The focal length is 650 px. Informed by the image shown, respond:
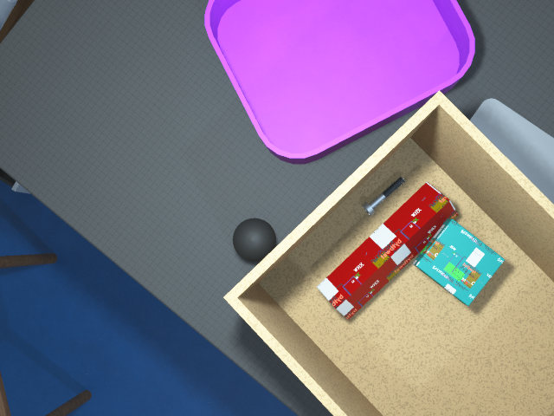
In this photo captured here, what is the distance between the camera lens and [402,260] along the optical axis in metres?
0.827

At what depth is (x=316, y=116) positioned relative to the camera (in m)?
0.882

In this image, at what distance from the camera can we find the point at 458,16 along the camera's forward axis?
817 mm

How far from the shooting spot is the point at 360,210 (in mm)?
871

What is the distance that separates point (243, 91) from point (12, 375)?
49.99 inches

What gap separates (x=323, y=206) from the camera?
65.8cm

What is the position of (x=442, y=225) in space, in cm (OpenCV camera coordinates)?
(20.8, 2.2, 82.1)

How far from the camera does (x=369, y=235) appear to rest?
2.850 ft

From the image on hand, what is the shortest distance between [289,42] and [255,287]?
33.3 cm

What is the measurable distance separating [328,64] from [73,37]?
35.8 centimetres

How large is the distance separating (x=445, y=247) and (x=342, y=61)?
0.935ft

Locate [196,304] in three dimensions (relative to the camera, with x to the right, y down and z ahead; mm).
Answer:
(-108, 130, 885)

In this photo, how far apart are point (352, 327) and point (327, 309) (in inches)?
1.57

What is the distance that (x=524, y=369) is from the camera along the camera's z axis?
847 millimetres

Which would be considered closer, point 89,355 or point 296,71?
point 296,71

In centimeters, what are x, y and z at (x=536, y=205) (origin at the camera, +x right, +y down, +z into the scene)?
(25.9, -0.2, 65.4)

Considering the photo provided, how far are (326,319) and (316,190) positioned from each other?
0.172 m

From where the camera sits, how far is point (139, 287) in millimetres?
1763

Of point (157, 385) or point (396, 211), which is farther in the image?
point (157, 385)

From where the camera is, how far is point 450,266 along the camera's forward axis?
2.616ft
